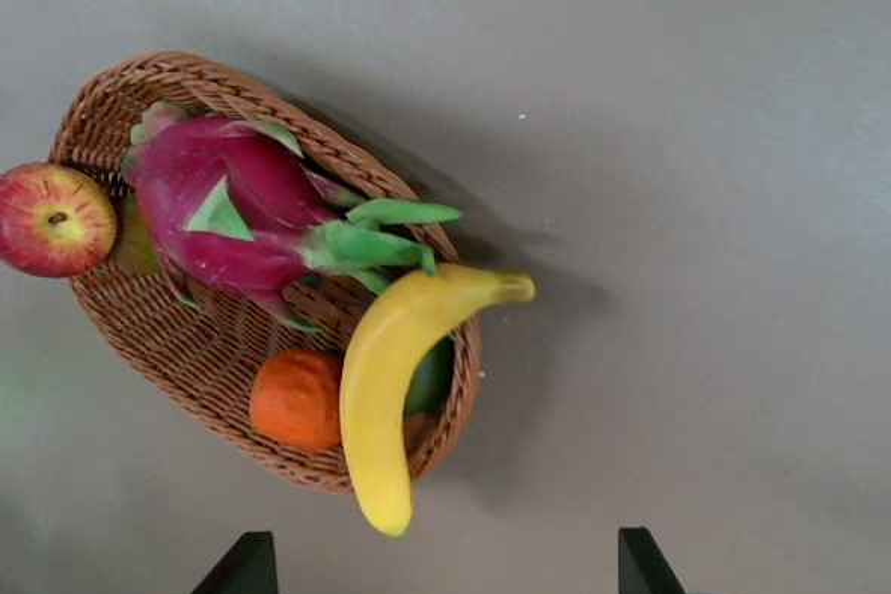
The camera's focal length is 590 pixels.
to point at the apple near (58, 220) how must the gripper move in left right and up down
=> Correction is 0.274 m to the left and 0.105 m up.
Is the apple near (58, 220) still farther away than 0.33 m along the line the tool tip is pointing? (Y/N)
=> N
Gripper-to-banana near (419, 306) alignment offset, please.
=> 0.023 m to the left and 0.054 m up should do it.
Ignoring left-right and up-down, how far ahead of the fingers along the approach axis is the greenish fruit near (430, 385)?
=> I'd say 0.208 m.
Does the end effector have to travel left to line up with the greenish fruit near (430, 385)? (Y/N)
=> Y
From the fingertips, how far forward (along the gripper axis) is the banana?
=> Approx. 0.155 m.
